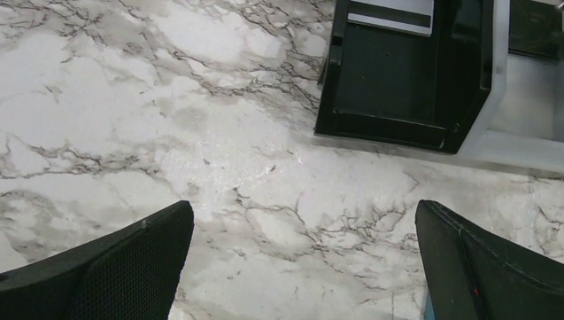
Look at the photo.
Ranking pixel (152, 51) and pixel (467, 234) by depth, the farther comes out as pixel (152, 51).
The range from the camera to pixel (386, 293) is 12 inches.
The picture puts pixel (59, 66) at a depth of 13 inches.
